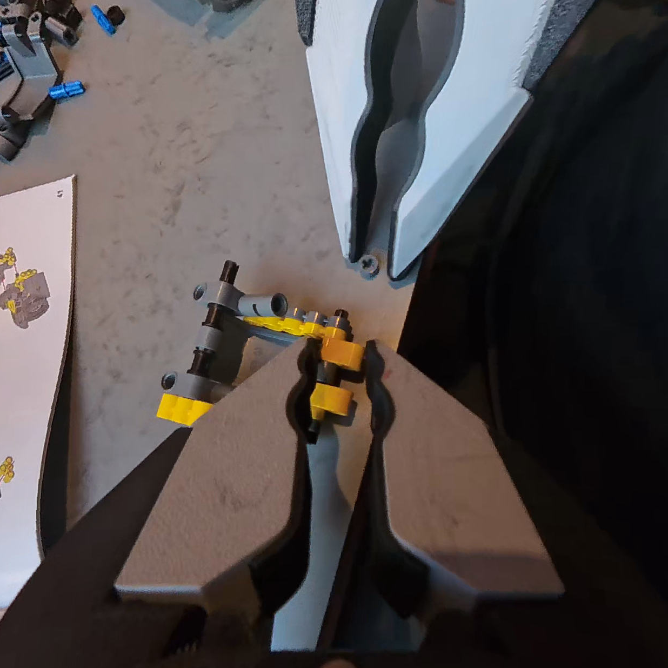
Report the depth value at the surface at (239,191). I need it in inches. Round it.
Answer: 8 in
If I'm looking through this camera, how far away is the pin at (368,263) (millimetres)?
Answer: 168 mm
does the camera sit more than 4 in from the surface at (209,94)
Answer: yes
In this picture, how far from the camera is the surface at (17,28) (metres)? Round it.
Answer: 0.23 m
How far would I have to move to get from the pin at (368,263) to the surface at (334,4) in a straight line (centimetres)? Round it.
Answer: 7 cm
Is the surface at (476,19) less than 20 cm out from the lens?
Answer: yes
